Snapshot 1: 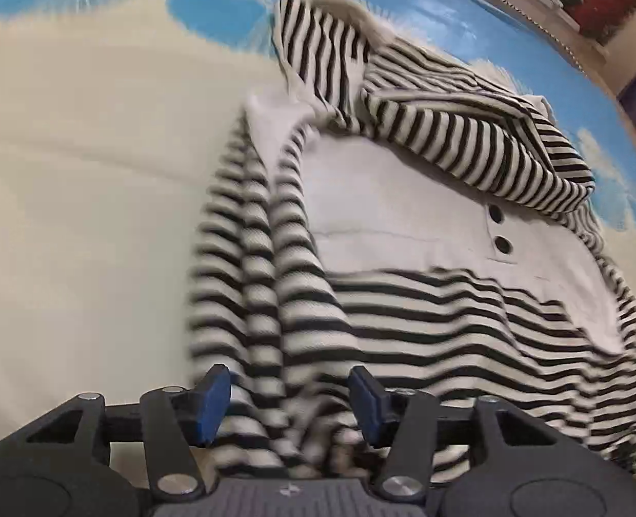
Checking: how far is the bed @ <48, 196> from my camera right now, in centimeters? 21 cm
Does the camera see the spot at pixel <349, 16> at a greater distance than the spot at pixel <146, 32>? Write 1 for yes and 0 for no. 1
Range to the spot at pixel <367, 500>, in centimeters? 5 cm
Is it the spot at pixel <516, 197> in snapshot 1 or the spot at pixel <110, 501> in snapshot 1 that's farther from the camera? The spot at pixel <516, 197> in snapshot 1
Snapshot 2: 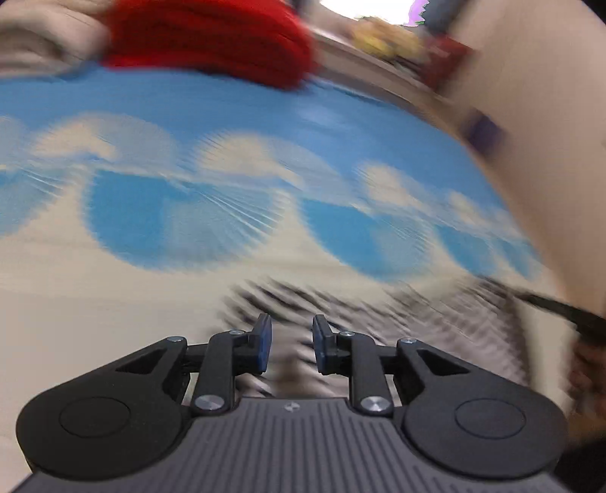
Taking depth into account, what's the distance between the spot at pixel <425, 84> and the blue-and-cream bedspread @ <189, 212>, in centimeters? 149 cm
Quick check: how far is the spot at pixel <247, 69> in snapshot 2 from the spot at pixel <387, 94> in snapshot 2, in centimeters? 81 cm
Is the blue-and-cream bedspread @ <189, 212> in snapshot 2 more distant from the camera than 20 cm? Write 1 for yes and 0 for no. 1
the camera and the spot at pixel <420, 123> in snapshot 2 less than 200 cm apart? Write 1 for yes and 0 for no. 1
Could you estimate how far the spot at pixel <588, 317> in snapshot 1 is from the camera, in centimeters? 33 cm
